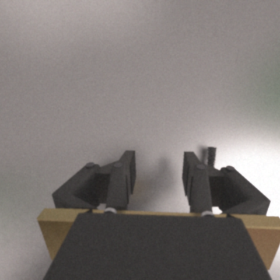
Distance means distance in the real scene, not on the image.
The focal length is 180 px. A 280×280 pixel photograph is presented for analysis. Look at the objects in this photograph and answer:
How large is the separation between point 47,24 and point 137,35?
0.075m

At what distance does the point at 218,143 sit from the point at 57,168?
0.435 feet

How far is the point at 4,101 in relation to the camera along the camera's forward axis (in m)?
0.146

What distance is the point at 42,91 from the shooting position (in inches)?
5.86

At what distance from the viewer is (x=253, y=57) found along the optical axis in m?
0.168

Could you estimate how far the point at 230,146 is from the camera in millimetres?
155

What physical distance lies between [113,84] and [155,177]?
85 millimetres

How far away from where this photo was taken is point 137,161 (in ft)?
0.484

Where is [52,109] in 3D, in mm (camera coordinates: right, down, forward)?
(-68, -24, 148)

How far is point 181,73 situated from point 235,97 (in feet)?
0.181

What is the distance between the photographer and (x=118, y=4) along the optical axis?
0.164 meters

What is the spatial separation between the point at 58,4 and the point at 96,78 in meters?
0.072

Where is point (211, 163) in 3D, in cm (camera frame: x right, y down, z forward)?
(5.8, 1.9, 14.3)

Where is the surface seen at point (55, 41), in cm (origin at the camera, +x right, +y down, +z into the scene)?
(-6.9, -8.2, 15.5)

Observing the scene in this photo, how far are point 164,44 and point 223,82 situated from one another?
0.210 feet

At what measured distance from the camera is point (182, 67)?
0.528ft

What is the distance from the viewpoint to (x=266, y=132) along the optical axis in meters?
0.160

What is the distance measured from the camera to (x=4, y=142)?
0.142 metres
